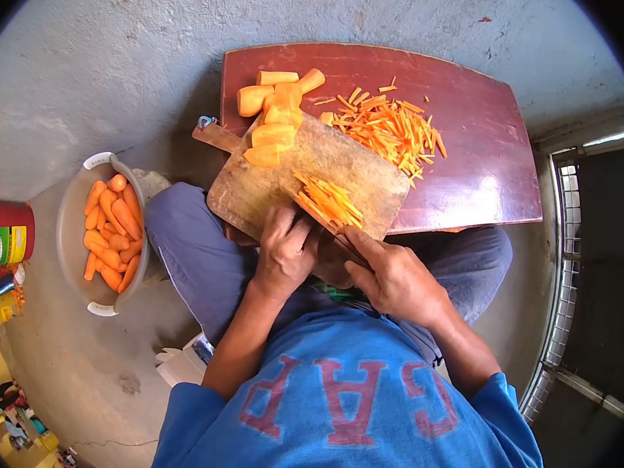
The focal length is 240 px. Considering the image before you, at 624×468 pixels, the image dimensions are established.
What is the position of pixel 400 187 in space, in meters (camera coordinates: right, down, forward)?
(0.157, -0.082, 0.398)

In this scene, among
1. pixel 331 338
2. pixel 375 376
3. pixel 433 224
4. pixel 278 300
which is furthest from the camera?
pixel 433 224

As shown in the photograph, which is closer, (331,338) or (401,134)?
(331,338)

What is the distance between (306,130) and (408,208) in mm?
238

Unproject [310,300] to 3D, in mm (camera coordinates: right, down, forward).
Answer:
(-2, 126, 443)

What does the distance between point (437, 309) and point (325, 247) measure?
20.1 cm

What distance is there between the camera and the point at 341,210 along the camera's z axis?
37.9 cm

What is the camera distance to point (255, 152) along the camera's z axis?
0.375 meters

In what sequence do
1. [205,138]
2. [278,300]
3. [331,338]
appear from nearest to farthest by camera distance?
[331,338] → [278,300] → [205,138]

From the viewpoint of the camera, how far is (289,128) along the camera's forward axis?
37.1cm

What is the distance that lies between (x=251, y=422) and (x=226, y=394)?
14.8cm

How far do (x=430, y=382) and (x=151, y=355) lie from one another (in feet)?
3.805

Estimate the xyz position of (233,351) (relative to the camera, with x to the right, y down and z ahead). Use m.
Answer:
(-0.117, 0.175, 0.314)

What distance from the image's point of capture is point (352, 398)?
0.205 m

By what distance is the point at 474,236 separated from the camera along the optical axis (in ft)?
1.459

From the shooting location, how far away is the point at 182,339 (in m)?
0.846

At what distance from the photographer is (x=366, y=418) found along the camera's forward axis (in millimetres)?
177

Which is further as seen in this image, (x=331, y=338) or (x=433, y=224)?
(x=433, y=224)

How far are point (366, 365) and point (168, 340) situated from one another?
3.163 ft

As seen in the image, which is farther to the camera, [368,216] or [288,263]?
[368,216]

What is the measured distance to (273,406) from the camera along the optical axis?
0.195m

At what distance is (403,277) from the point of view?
254 mm

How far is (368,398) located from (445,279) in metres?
0.318
